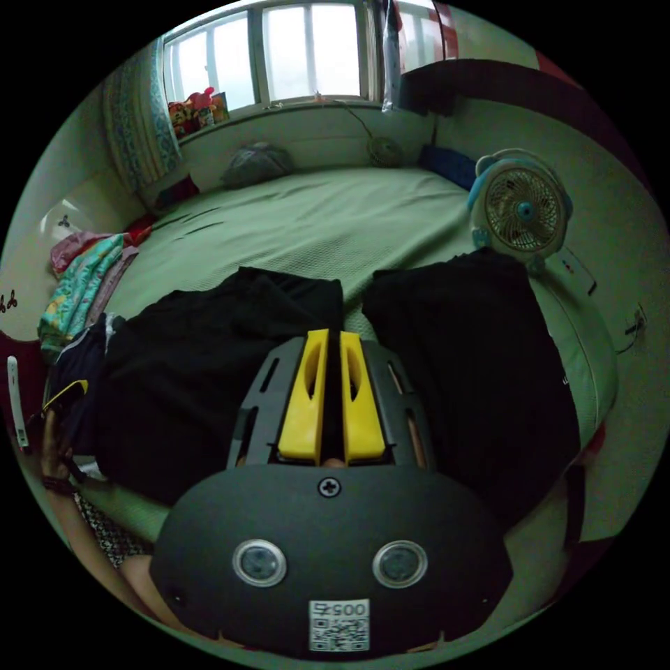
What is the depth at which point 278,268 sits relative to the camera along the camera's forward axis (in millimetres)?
368

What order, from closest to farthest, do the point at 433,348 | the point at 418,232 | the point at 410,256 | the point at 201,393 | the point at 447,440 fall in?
the point at 447,440 → the point at 433,348 → the point at 201,393 → the point at 410,256 → the point at 418,232

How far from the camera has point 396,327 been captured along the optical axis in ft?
0.705

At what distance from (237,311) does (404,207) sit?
59.3 cm

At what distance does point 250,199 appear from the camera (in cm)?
68.8

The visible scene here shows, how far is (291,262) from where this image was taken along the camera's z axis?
1.232ft

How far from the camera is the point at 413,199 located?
22.56 inches

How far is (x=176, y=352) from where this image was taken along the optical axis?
0.279 metres

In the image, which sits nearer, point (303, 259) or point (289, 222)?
point (303, 259)

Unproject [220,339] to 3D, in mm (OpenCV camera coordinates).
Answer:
(-190, -3, 287)

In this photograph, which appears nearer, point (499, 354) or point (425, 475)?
point (425, 475)

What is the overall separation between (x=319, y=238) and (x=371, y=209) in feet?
0.809

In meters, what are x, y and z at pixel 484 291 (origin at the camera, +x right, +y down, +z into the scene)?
(0.194, -0.065, 0.210)

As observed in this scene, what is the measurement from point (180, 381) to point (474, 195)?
0.728 metres

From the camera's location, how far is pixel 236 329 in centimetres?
29.1

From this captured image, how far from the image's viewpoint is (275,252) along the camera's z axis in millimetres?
400

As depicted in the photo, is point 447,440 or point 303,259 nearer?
point 447,440

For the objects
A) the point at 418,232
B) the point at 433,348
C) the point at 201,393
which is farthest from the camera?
the point at 418,232

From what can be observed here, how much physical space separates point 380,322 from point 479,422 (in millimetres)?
152

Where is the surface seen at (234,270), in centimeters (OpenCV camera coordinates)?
(-22.6, -15.6, 38.2)

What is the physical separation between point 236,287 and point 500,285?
0.443m

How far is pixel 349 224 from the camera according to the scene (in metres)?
0.453
